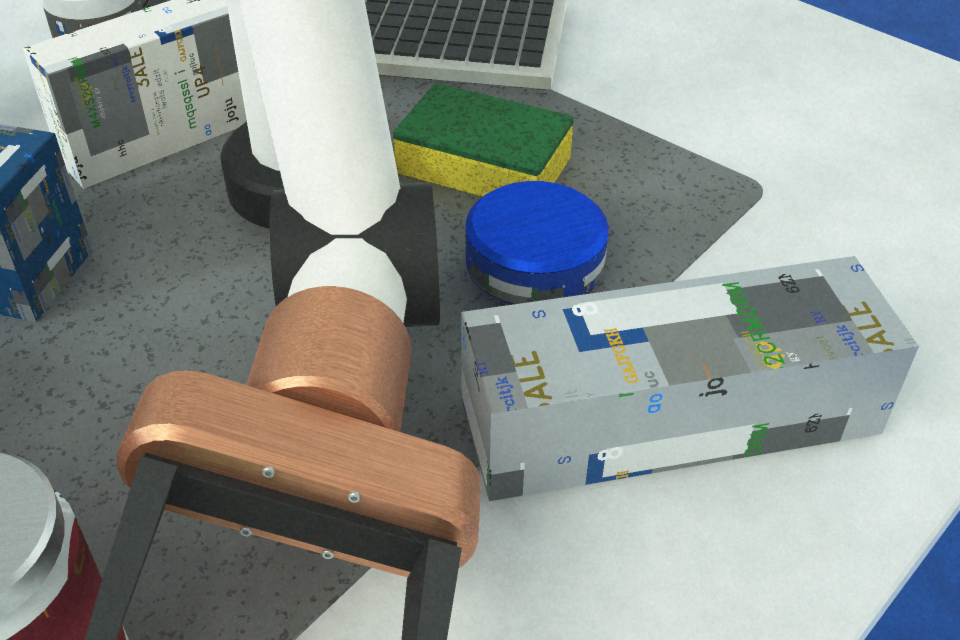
Edge to edge, the box seen at 679,374 spans 9.3 cm.
The object referred to as the box seen at 679,374 is roughly 22.2 cm long.
Of the box seen at 679,374 and the can seen at 535,242, the one in front from the camera's view is the box.
The span of the sponge seen at 480,141 along its longest direction is 11.2 cm.
